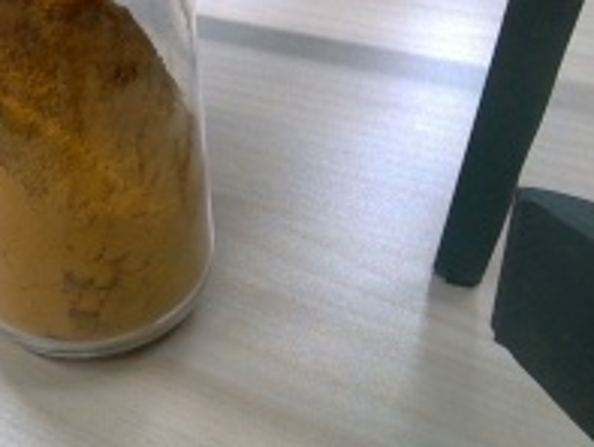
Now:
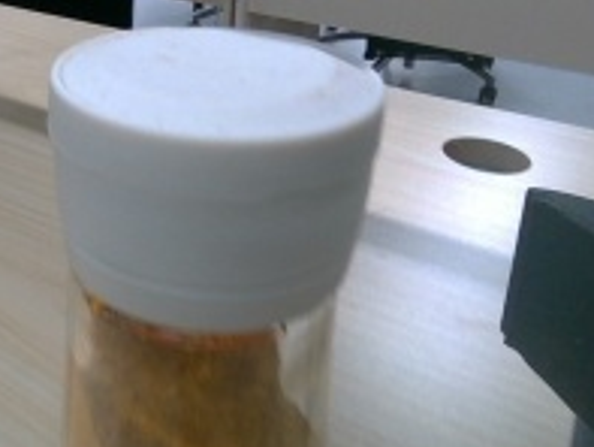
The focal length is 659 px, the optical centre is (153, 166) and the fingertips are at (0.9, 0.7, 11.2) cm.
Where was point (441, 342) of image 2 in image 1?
[352, 121]
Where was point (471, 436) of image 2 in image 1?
[377, 187]
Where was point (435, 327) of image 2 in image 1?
[346, 111]
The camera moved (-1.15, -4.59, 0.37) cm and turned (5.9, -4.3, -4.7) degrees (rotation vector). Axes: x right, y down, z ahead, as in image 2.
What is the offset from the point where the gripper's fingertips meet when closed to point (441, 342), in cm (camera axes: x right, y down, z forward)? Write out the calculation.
Match in image 1: (352, 121)
Lens distortion: small
Corrected for the turn = (352, 121) rotated by (-5.9, 4.3, 4.7) degrees = (408, 208)
Parallax in y = 208 - 342 = -134 px
Pixels from centre = 208 - 166 = 42 px
Depth = (focal length * move down - pixels from centre * move ahead) / parallax = (659 * (-4.59) - 42 * 0.37) / (-134) = (-3024.81 - 15.54) / (-134) = -3040.35 / (-134) = 22.7 cm
Right of the camera = (x - centre x) * depth / focal length = (441 - 153) * 22.7 / 659 = 9.9 cm
Down from the camera = (y - centre y) * depth / focal length = (342 - 166) * 22.7 / 659 = 6.1 cm
From the fingertips = (right, down, depth) - fingertips = (9.9, 6.1, 22.7) - (0.9, 0.7, 11.2) = (9.0, 5.4, 11.5) cm
Between the fingers? no
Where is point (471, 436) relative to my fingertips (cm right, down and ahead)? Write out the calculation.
Match in image 1: (377, 187)
Lens distortion: small
Corrected for the turn = (377, 187) rotated by (-5.9, 4.3, 4.7) degrees = (431, 278)
Parallax in y = 278 - 436 = -158 px
Pixels from centre = 278 - 166 = 112 px
Depth = (focal length * move down - pixels from centre * move ahead) / parallax = (659 * (-4.59) - 112 * 0.37) / (-158) = (-3024.81 - 41.44) / (-158) = -3066.25 / (-158) = 19.4 cm
Right of the camera = (x - centre x) * depth / focal length = (471 - 153) * 19.4 / 659 = 9.4 cm
Down from the camera = (y - centre y) * depth / focal length = (436 - 166) * 19.4 / 659 = 7.9 cm
From the fingertips = (right, down, depth) - fingertips = (9.4, 7.9, 19.4) - (0.9, 0.7, 11.2) = (8.5, 7.2, 8.2) cm
Between the fingers? no
